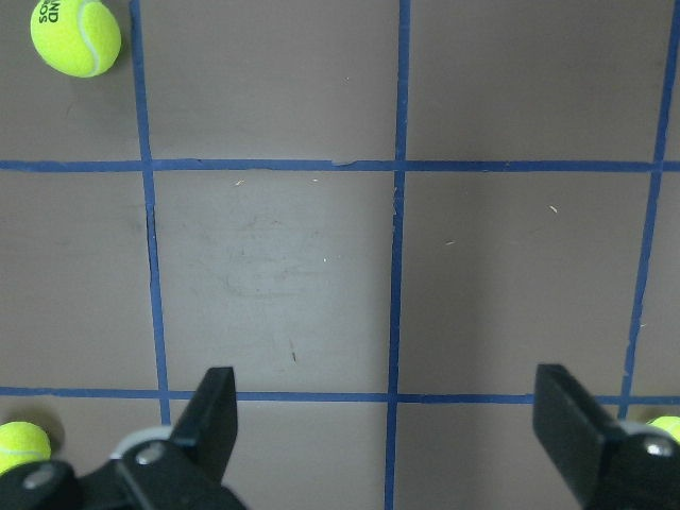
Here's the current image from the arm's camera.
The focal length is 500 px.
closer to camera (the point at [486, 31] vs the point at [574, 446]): the point at [574, 446]
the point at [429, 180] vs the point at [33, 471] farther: the point at [429, 180]
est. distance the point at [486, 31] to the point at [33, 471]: 0.463 metres
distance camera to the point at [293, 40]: 0.448 metres
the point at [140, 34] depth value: 0.449 metres
